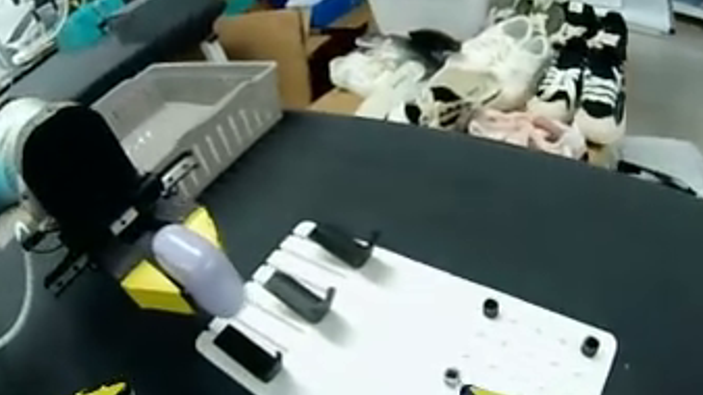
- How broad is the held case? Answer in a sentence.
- Width-wise, the held case comes in at 0.026 m.
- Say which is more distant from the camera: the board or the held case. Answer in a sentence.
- Of the board and the held case, the camera is farther from the board.
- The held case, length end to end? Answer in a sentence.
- In the real world, the longest dimension of the held case is about 0.057 m.
